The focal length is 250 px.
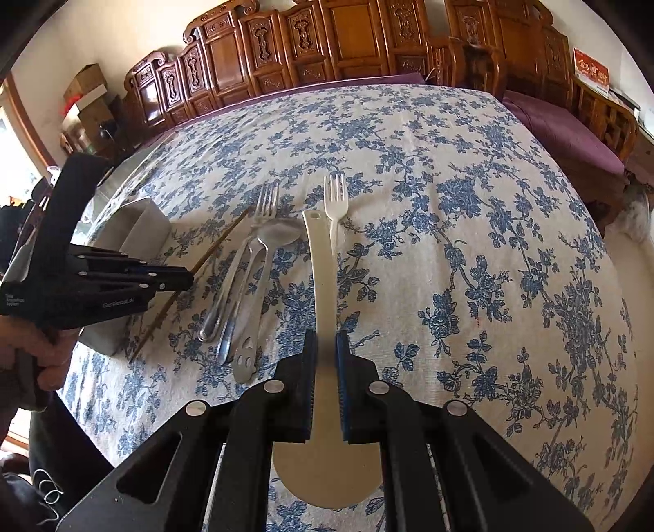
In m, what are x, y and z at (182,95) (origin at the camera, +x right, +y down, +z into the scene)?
(-0.911, -1.147, 1.102)

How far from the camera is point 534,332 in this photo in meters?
0.137

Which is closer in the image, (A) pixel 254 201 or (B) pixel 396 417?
(B) pixel 396 417

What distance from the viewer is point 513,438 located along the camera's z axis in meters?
0.103

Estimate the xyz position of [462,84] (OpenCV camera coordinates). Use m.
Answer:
(0.377, -0.528, 0.466)

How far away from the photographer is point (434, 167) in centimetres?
25.7

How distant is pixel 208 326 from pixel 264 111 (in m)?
0.538

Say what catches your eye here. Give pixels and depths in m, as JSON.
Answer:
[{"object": "cream plastic rice paddle", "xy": [322, 269], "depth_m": 0.132}]

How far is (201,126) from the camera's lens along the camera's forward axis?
58.3 centimetres

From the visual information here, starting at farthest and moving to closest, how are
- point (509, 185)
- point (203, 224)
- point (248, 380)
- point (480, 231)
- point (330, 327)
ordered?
point (203, 224), point (509, 185), point (480, 231), point (248, 380), point (330, 327)

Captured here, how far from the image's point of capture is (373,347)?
16.5cm

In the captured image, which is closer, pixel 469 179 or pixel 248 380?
pixel 248 380

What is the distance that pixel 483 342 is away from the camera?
0.482ft

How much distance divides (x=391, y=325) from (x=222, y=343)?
0.133 metres

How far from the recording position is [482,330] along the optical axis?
152mm

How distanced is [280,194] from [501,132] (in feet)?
1.215

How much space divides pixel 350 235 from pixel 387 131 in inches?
8.58

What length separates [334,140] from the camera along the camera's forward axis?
32.6cm
